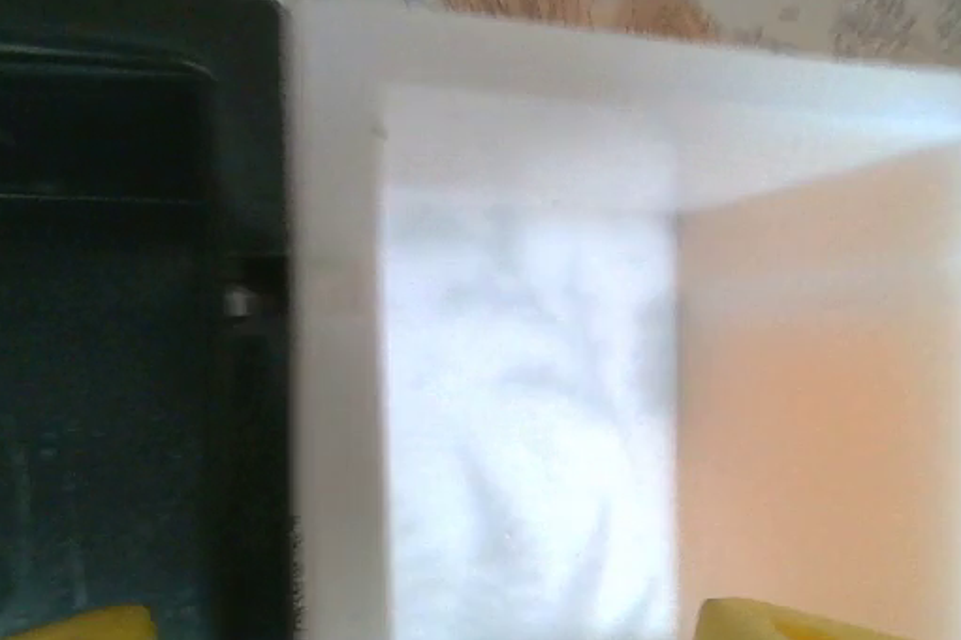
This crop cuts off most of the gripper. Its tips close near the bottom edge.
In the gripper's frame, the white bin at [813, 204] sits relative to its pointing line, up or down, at 3.7 centimetres up.
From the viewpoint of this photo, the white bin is 14.8 centimetres away.
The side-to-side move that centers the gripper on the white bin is 8.0 centimetres to the right.
